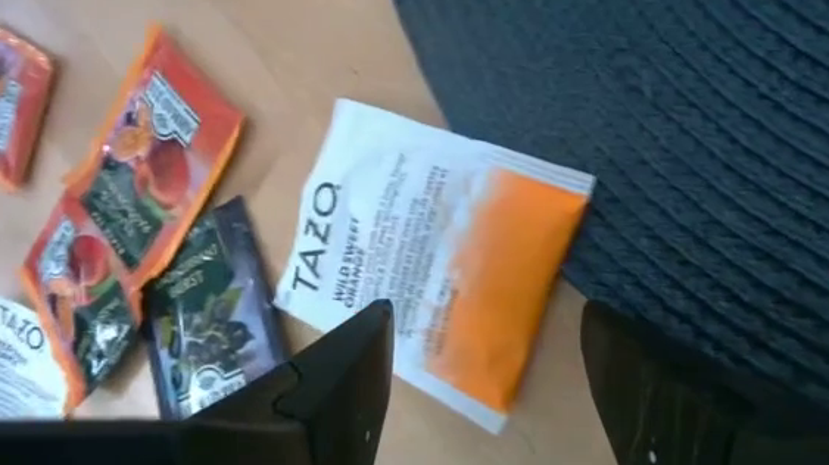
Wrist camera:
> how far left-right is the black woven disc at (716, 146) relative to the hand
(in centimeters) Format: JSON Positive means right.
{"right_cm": 4.4}
